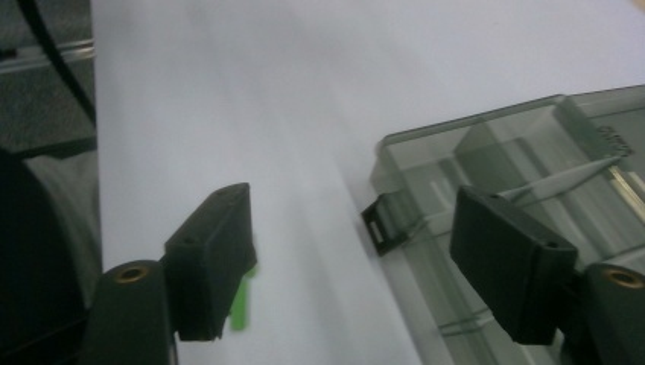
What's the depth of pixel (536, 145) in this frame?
approximately 9.2 in

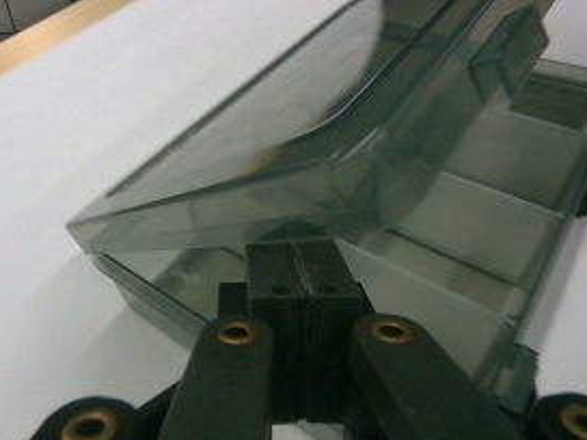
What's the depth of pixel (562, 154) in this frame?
approximately 7.7 in

